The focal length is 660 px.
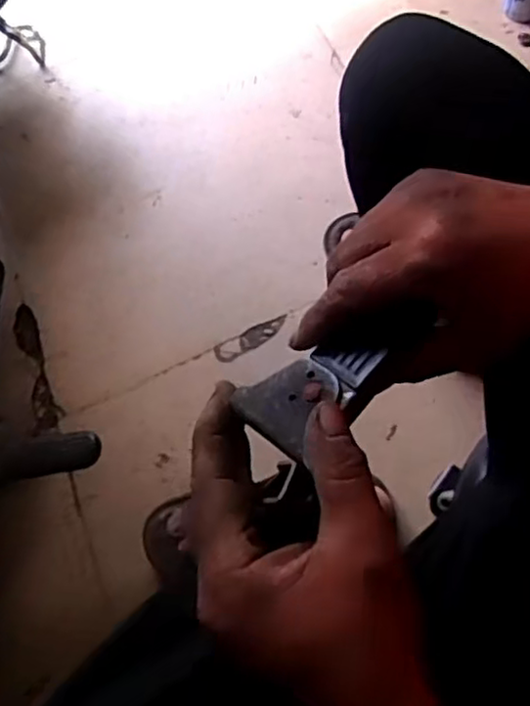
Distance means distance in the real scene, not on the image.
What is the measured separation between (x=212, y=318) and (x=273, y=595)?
68.1 cm

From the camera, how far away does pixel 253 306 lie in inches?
36.95

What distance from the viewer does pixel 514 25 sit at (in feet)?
3.425

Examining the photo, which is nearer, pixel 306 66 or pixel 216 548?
pixel 216 548

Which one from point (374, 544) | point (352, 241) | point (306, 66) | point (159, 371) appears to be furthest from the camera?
point (306, 66)

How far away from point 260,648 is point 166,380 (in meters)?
0.658

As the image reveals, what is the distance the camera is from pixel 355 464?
0.969ft

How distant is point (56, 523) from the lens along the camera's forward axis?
2.856 feet

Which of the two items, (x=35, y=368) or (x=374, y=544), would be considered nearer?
(x=374, y=544)

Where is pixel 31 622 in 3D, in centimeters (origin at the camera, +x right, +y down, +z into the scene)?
(-25.3, 29.2, 83.9)

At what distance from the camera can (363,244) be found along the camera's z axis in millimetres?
319

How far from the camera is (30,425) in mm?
936

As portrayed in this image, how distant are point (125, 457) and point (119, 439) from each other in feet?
0.082

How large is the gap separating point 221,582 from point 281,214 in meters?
0.757

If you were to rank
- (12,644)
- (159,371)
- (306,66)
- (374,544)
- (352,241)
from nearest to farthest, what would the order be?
(374,544)
(352,241)
(12,644)
(159,371)
(306,66)

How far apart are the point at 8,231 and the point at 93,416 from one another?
0.336 m

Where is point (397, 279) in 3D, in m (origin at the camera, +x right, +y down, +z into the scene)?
(0.061, -0.034, 0.298)

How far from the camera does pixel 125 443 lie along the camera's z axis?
901mm

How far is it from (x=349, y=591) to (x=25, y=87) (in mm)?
1085

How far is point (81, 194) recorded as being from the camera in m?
1.046

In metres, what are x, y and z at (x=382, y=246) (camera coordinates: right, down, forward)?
(0.057, -0.051, 0.310)

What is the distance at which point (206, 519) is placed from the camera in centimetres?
30.7

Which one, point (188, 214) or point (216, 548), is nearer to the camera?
point (216, 548)
